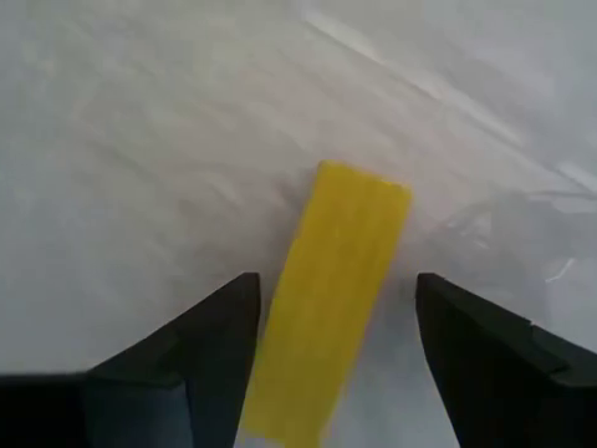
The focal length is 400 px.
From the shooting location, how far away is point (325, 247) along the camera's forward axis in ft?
0.339

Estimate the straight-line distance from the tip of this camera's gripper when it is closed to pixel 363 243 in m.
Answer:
0.016

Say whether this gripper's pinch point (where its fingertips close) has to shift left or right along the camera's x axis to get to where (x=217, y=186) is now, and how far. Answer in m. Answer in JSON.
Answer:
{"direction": "left", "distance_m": 0.036}

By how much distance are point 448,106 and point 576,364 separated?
77mm

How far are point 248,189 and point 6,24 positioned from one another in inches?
3.66

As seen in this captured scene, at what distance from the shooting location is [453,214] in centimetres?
11.6

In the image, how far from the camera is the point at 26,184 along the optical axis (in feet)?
0.426

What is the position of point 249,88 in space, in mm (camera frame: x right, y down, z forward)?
(-15, -40, 121)

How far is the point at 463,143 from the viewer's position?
11.5 cm

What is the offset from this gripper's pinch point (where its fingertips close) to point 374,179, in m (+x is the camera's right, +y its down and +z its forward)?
(0.008, -0.030, -0.006)

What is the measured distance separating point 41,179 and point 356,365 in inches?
4.52

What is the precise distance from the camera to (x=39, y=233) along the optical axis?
5.14 inches

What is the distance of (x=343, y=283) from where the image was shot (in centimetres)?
10.4

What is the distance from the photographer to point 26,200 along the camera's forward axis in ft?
0.427

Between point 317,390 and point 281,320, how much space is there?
21 mm

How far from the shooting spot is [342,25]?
117 mm

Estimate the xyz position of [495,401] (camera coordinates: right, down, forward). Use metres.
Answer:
(0.037, 0.033, 0.075)

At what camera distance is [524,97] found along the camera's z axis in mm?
112

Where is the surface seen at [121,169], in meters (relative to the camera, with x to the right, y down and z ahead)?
(-0.055, -0.017, 0.126)

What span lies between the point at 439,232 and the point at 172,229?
80 mm

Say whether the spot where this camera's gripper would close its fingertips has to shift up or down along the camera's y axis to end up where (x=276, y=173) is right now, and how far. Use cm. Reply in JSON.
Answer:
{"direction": "up", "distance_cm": 3.4}

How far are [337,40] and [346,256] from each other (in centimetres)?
6.3
